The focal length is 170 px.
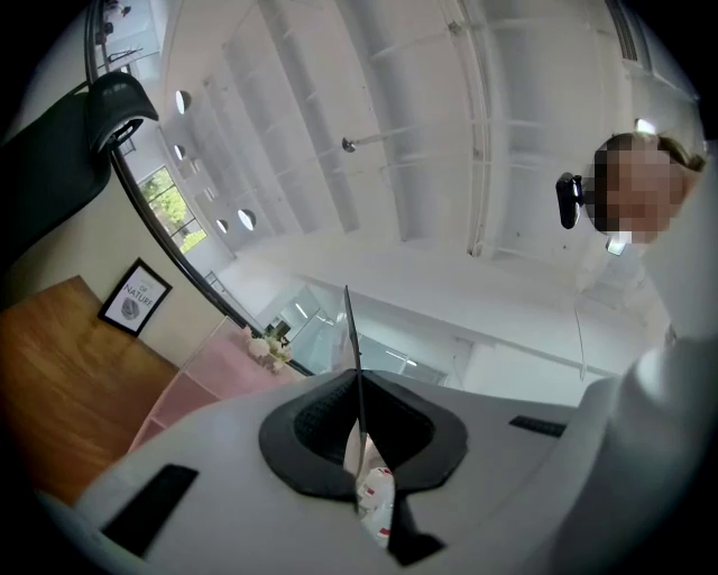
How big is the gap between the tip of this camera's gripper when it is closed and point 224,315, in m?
0.680

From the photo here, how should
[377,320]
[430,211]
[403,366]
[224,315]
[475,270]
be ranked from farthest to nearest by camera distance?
[377,320]
[403,366]
[430,211]
[475,270]
[224,315]

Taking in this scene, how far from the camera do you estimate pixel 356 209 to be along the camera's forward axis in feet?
10.655

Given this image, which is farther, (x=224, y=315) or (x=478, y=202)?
(x=478, y=202)

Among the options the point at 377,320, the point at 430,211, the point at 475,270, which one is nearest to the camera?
the point at 475,270

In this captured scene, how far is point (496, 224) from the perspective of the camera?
1678 mm

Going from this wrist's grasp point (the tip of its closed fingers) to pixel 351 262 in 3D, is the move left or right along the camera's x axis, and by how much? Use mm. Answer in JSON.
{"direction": "left", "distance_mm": 154}

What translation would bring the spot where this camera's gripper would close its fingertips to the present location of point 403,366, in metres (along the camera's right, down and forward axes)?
(0.917, 1.660, 3.265)

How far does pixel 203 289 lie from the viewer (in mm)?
483

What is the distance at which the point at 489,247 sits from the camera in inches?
75.41

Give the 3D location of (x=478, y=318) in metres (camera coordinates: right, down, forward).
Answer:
(1.271, 0.340, 1.592)

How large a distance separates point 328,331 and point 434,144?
4.485 m

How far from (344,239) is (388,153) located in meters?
1.926

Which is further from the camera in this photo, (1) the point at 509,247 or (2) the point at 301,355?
(2) the point at 301,355

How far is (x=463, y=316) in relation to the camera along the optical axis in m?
1.666

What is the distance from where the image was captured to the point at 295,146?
2.687 m

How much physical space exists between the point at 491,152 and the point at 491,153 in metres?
0.012

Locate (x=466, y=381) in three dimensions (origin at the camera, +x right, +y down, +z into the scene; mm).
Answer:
(1767, 1579, 2344)

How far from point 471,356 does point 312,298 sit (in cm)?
380.4

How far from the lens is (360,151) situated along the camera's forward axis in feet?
7.509

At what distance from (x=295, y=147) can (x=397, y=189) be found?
2.294 metres

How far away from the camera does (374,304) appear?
2338mm

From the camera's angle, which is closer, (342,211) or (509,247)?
(509,247)

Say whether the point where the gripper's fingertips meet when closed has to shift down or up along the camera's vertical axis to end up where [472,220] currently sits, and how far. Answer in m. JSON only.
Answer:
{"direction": "up", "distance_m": 0.896}

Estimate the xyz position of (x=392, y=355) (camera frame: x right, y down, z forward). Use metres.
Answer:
(0.717, 1.542, 3.610)

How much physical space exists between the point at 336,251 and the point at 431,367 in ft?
10.303

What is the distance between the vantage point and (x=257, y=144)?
112.57 inches
